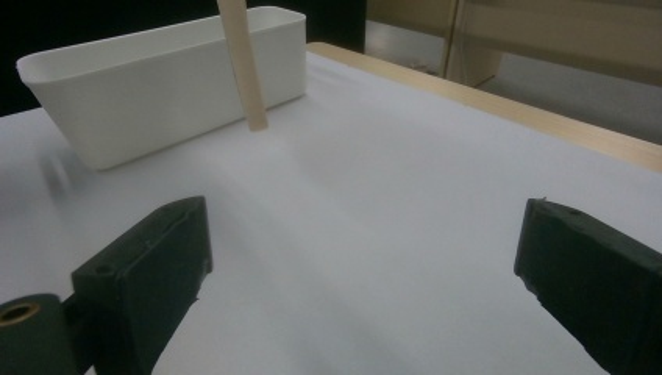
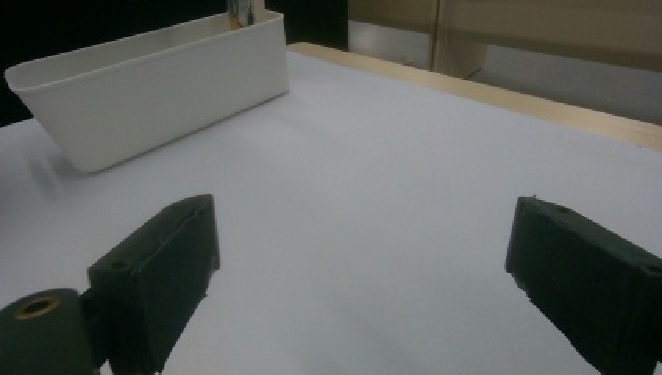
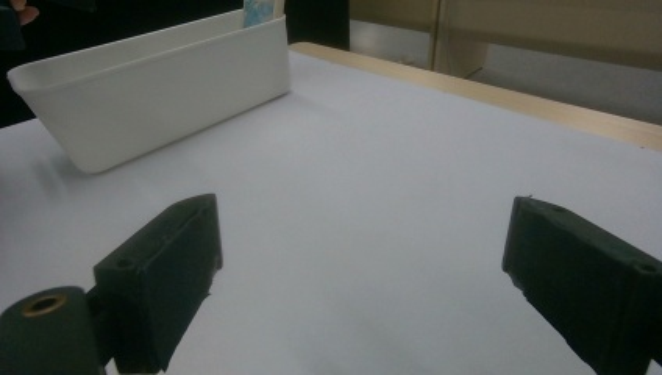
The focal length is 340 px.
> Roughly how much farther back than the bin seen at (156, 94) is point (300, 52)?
Around 27.8 centimetres deeper.
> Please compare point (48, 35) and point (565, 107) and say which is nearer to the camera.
Point (565, 107) is closest.
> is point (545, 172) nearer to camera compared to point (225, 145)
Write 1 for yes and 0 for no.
1
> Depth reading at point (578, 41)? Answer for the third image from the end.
That's 129.5 centimetres.
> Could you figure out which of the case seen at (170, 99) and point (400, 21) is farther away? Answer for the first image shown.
Point (400, 21) is the more distant one.
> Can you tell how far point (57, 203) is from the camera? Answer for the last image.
Approximately 31.2 centimetres.
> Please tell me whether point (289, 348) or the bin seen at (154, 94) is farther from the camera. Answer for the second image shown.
The bin seen at (154, 94) sits farther back.
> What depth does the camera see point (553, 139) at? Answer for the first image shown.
Approximately 34.2 centimetres.
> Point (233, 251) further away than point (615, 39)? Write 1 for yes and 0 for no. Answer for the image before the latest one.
0
